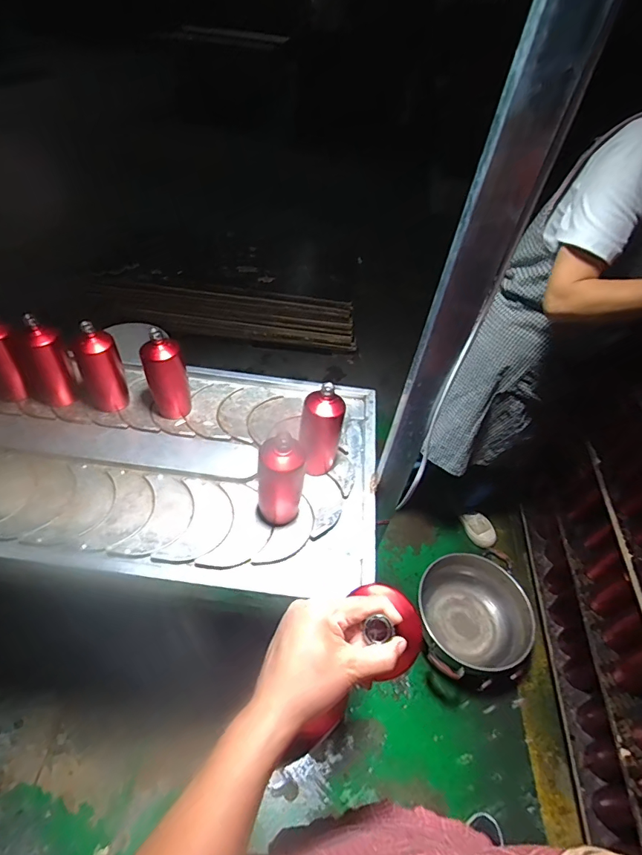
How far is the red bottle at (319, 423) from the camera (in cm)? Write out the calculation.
Opposite edges: (330, 382), (312, 476)
True size ≈ 18.6 cm
Size in the image = sqrt((330 - 312)^2 + (476 - 382)^2) = 96 px
Focal length ≈ 440 px
Distance from the camera = focal length * true size / size in the image = 440 * 18.6 / 96 = 85.3 cm
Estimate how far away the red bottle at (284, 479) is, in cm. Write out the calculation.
Opposite edges: (281, 433), (281, 526)
True size ≈ 16.4 cm
Size in the image = 526 - 433 = 93 px
Distance from the camera = focal length * true size / size in the image = 440 * 16.4 / 93 = 77.6 cm
